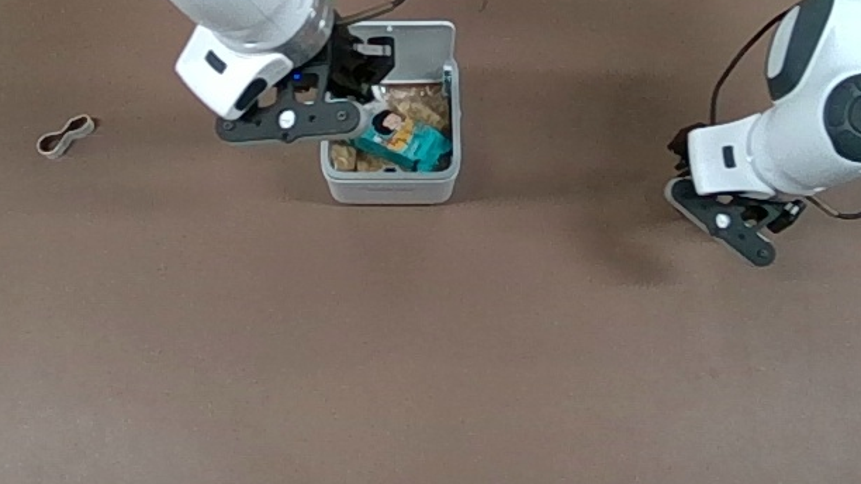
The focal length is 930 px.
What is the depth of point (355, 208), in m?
1.11
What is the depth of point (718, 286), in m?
1.06
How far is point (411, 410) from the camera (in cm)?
102.6
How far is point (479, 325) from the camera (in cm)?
105.7
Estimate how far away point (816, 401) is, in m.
1.02
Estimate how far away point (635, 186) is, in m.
1.11
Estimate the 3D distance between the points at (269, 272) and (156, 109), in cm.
25.5
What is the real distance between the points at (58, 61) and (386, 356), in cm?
56.0
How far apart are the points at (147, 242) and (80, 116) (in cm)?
18.6
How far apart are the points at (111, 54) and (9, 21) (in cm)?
14.9
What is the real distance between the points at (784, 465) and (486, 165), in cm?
45.7
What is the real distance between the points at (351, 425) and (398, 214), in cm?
24.5
